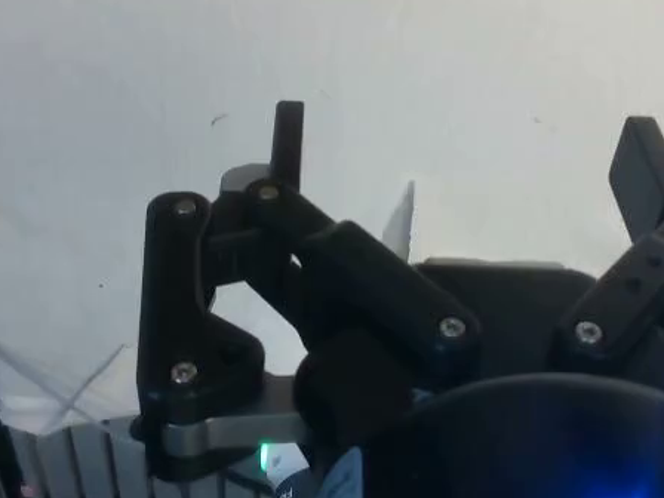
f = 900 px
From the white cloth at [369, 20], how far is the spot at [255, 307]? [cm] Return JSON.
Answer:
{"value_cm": 29}
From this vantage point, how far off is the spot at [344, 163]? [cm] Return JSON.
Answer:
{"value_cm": 67}
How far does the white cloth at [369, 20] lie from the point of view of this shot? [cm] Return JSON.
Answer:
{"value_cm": 59}
